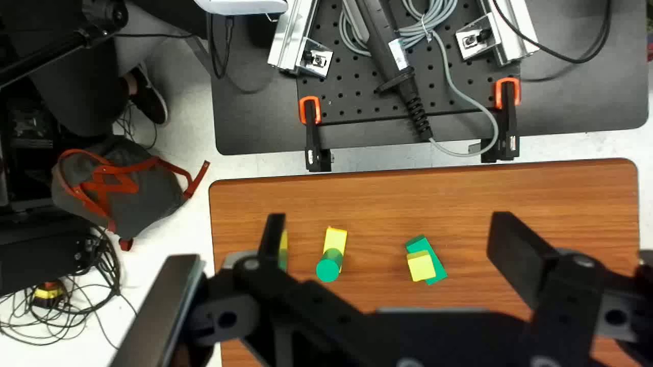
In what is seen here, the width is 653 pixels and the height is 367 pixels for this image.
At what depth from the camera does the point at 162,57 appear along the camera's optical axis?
1.402m

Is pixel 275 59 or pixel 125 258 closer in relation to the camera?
pixel 275 59

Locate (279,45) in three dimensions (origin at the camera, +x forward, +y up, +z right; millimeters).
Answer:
(520, 193, -66)

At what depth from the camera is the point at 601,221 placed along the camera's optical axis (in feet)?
1.633

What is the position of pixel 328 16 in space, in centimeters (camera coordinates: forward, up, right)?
(53.8, 24.1, 0.2)

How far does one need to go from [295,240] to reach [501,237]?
0.448 metres

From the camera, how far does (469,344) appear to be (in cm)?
7.9

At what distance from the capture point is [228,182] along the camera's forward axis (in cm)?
58.8

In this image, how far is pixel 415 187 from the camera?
0.536m

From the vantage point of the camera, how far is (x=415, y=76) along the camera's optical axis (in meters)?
0.528

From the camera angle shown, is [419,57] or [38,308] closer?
[419,57]

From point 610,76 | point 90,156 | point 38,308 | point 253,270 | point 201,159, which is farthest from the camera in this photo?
point 38,308

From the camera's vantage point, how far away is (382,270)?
0.552 m

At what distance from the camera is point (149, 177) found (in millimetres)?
1263

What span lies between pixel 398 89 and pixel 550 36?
0.208 m

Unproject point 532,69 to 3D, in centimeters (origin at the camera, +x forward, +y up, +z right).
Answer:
(50.3, 15.4, 27.7)

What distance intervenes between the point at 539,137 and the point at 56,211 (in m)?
1.711

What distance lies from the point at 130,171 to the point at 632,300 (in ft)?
4.281

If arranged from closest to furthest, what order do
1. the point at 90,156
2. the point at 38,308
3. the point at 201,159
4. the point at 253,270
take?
the point at 253,270 → the point at 90,156 → the point at 201,159 → the point at 38,308

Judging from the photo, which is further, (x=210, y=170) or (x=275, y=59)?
(x=210, y=170)

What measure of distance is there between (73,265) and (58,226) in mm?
166

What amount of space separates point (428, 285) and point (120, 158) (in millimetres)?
1041

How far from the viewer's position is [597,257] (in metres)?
0.501
